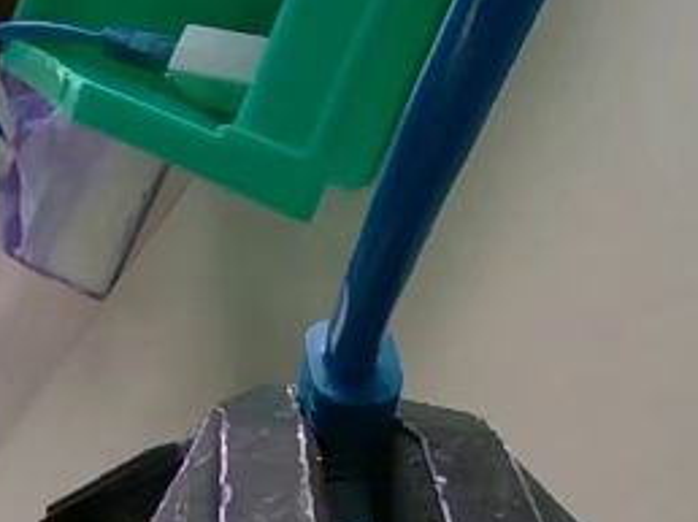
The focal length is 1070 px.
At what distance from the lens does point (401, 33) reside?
0.876ft

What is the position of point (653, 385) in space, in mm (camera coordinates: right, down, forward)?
(51, 21, 185)

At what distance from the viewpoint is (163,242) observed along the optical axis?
38.6 cm

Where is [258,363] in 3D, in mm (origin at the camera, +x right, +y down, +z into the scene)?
(-26, 28, 293)

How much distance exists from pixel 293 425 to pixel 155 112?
0.594 feet

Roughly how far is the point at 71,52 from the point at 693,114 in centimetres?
19.3

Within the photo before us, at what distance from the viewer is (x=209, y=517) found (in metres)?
0.073

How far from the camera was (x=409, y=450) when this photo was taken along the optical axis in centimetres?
8.6

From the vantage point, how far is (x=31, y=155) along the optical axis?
383mm

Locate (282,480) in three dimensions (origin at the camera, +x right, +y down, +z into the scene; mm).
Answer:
(-5, 16, 77)

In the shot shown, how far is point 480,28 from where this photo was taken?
3.03 inches

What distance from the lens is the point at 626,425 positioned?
0.614 feet

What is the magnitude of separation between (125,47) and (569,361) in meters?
0.183

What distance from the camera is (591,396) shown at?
0.641ft

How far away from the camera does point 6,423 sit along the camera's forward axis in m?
0.478
